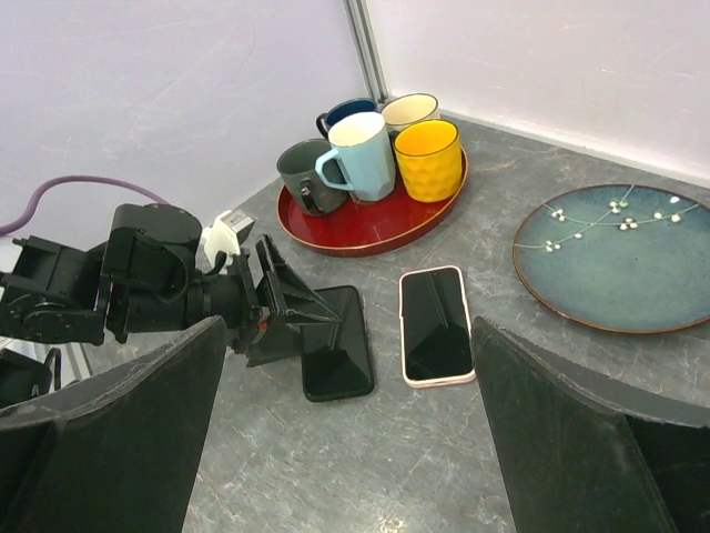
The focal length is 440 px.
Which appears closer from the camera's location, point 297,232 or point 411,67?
point 297,232

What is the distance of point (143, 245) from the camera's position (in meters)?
0.347

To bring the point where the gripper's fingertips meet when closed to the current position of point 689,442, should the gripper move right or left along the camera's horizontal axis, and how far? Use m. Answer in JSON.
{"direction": "right", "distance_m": 0.044}

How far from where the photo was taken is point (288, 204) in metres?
0.709

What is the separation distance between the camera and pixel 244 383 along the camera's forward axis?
0.508 m

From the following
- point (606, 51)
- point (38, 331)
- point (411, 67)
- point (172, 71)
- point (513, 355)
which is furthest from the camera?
point (411, 67)

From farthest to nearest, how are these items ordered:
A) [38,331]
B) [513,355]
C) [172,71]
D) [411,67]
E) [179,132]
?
[411,67] → [179,132] → [172,71] → [38,331] → [513,355]

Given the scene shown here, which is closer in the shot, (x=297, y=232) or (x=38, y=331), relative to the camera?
(x=38, y=331)

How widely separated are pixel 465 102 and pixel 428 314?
0.465 meters

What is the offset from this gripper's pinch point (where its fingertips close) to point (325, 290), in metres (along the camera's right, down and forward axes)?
(-0.033, 0.009, 0.409)

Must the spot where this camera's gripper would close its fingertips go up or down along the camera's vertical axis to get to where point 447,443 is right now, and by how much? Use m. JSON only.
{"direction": "down", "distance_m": 0.141}

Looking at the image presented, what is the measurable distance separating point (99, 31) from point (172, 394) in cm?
68.4

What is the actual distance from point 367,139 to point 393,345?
10.73 inches

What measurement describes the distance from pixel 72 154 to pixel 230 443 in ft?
1.622

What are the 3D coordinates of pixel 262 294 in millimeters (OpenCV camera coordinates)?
(-89, 27, 427)

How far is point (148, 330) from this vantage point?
38.6 centimetres

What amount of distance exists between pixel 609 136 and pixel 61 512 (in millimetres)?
704

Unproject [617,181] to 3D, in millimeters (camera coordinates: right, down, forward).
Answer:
(340, -110, 553)

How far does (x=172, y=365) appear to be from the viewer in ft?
0.353

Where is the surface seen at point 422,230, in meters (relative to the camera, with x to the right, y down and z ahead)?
(0.091, -0.049, 0.573)

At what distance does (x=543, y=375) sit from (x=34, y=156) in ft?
2.442

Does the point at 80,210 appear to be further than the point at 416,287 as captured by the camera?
Yes

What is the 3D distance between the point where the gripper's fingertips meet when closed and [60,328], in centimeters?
30.7

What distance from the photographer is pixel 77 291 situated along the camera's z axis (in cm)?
35.0

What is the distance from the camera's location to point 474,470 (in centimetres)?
37.6

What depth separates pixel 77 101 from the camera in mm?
618

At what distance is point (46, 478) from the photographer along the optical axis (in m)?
0.064
